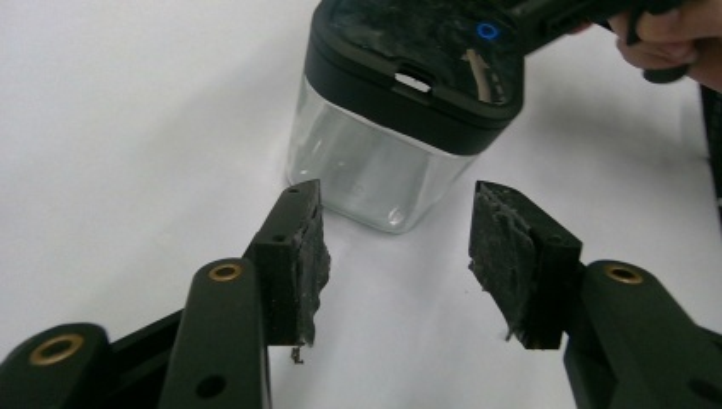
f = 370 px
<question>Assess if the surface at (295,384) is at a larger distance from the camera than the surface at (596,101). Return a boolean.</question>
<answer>False</answer>
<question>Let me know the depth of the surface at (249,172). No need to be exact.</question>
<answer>Approx. 179mm.</answer>
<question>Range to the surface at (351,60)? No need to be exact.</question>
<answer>Approx. 110mm.</answer>
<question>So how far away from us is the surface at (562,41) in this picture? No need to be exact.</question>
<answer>Approx. 341mm.</answer>
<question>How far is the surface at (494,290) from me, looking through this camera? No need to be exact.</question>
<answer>Approx. 93mm.</answer>
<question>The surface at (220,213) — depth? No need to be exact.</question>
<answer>Approx. 164mm.</answer>
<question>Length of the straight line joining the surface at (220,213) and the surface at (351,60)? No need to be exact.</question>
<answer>Approx. 93mm.</answer>
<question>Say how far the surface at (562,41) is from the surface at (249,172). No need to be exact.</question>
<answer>Approx. 321mm.</answer>
